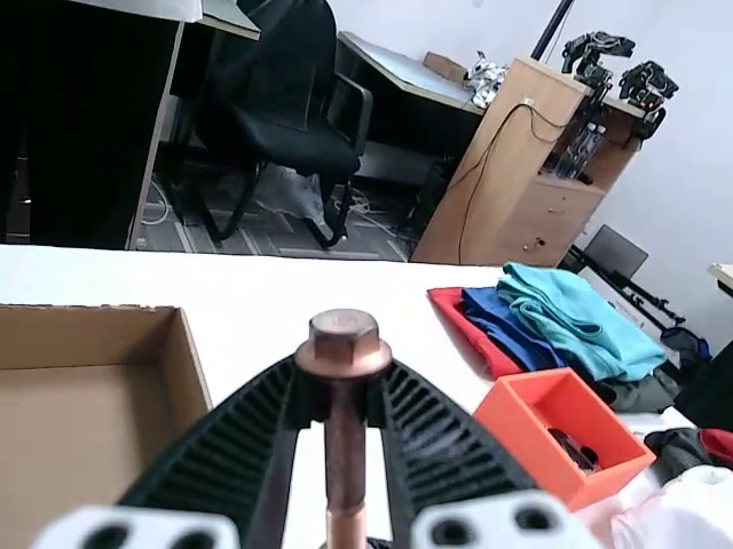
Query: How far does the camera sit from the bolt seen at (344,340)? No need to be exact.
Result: 11 centimeters
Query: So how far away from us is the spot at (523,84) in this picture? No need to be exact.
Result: 173 centimeters
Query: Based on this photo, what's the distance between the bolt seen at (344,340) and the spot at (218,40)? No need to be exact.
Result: 161 centimeters
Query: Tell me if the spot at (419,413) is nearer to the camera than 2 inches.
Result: No
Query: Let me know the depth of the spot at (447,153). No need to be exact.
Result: 229 centimeters
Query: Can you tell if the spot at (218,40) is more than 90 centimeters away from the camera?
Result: Yes
